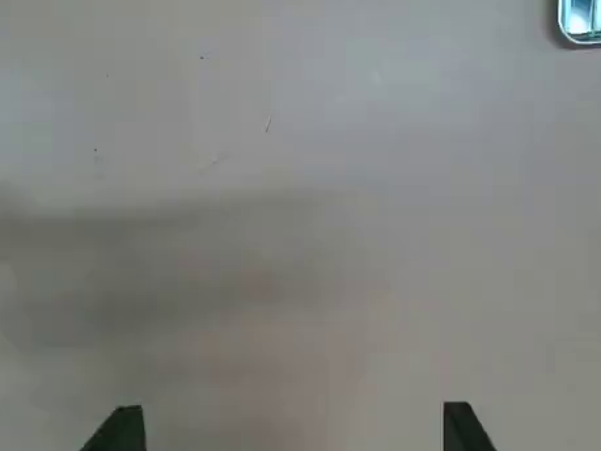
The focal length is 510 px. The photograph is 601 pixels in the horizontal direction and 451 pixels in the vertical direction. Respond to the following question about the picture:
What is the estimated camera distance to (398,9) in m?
0.52

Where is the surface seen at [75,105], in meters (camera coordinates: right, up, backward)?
(-0.242, 0.129, -0.558)

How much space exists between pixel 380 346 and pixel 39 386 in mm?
412

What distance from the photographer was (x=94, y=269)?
59.2 centimetres

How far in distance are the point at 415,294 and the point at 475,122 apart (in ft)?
0.66

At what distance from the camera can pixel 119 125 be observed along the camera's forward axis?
1.836 ft

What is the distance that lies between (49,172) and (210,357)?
276mm

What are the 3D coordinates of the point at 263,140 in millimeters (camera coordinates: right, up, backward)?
(-39, 92, -554)

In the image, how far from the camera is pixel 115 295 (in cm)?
59.7

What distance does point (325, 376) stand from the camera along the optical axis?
0.60m

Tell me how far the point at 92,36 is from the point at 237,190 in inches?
8.69

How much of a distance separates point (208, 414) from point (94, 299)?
7.61 inches

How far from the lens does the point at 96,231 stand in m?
0.58

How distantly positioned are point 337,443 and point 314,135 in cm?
37.3

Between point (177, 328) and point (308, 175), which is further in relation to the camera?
point (177, 328)

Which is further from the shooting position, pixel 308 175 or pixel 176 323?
pixel 176 323

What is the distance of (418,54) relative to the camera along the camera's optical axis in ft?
1.73

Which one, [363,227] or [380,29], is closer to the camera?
[380,29]

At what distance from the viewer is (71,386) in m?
0.62

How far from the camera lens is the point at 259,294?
588 mm

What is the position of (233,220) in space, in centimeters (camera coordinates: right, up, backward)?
(-7.4, 0.5, -57.3)
